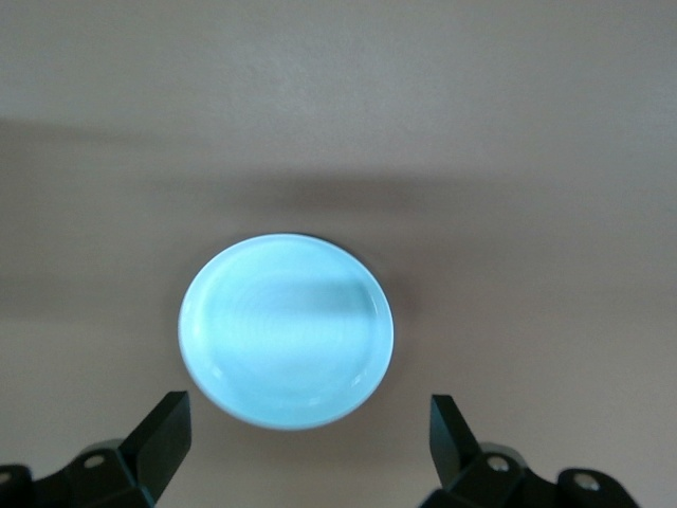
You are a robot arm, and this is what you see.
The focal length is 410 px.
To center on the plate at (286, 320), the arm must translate left.
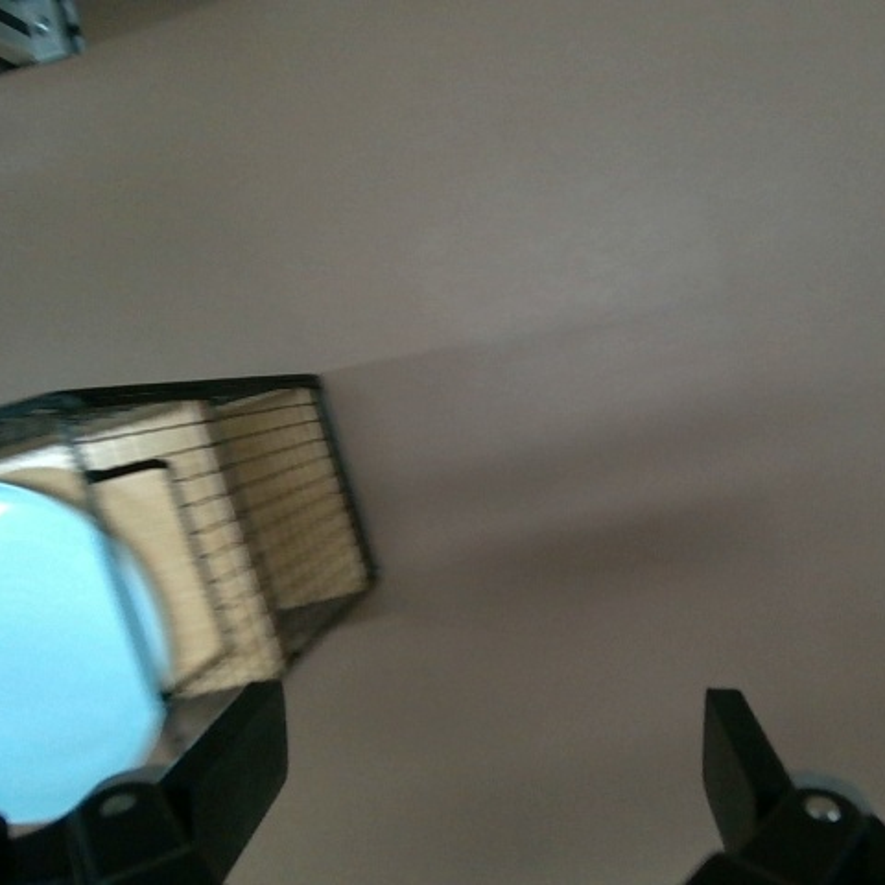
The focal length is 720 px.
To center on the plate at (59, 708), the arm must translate left.
